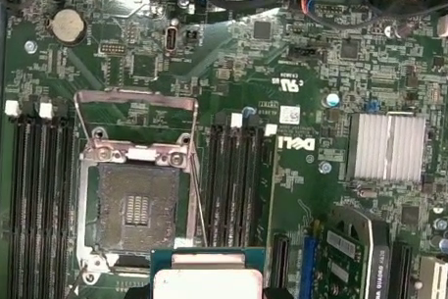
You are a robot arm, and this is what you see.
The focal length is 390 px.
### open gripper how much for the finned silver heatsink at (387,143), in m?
0.047m.

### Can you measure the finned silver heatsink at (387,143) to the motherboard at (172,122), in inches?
5.5in.

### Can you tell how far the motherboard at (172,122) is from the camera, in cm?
25.2cm.

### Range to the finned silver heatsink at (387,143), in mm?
247mm.

